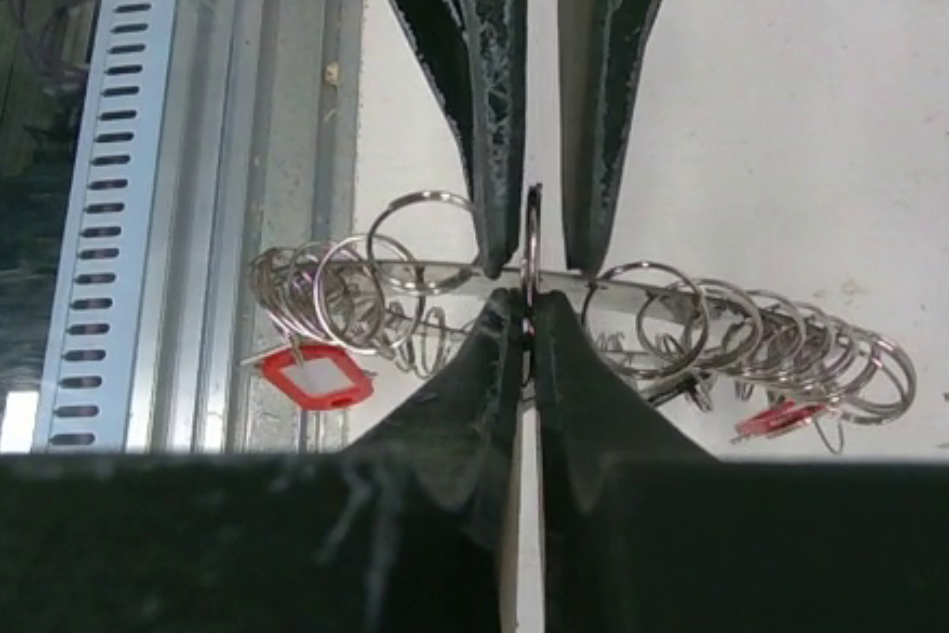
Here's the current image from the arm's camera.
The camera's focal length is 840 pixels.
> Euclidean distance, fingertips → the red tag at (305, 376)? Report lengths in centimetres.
21.4 centimetres
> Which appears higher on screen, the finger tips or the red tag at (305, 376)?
the finger tips
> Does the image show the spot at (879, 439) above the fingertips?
no
